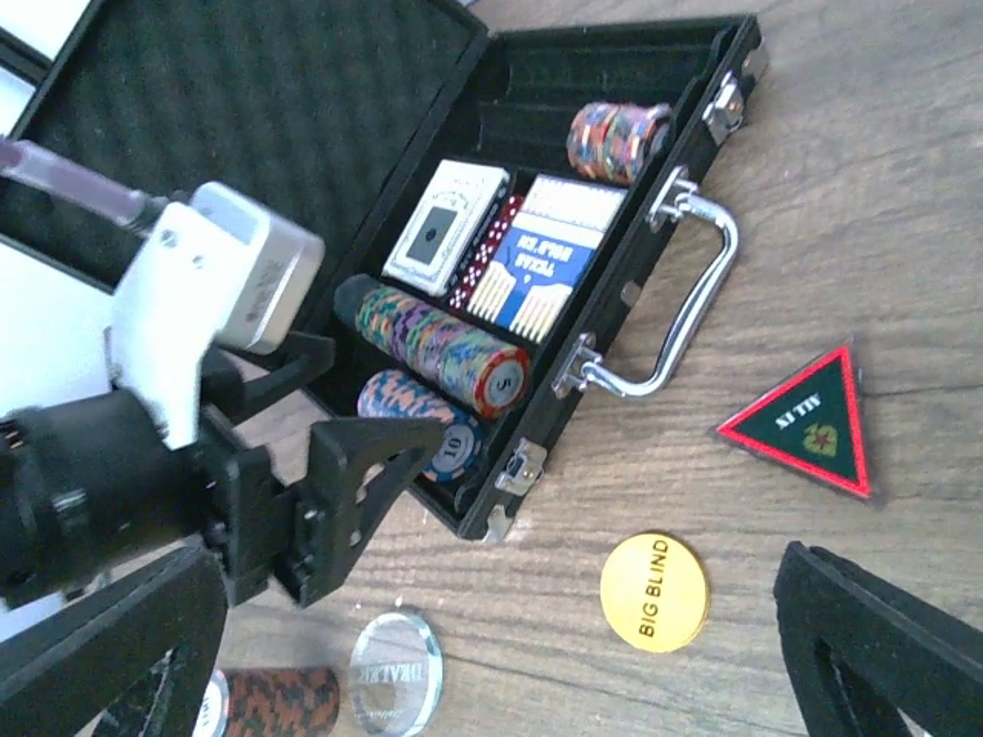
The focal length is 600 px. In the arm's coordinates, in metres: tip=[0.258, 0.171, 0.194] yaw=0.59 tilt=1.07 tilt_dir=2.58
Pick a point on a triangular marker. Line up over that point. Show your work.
Triangular marker: at (804, 426)
Spot straight below the gripper: (788, 645)
Gap right in the image ≈ 0.026 m
Gap up in the image ≈ 0.078 m
Image right, in the arm's axes = (cos(yaw), sin(yaw)) = (cos(0.59), sin(0.59)) = (0.831, 0.556)
Image up, in the arm's axes = (-sin(yaw), cos(yaw)) = (-0.556, 0.831)
Move = gap right × image right + gap up × image up = 0.026 × (0.831, 0.556) + 0.078 × (-0.556, 0.831) = (-0.022, 0.079) m
New position = tip + move = (0.258, 0.171) + (-0.022, 0.079) = (0.236, 0.250) m
Length of the move = √((-0.022)² + 0.079²) = 0.082 m
Lined up before the move (within 0.02 m)? 0.082 ≥ 0.02, so no
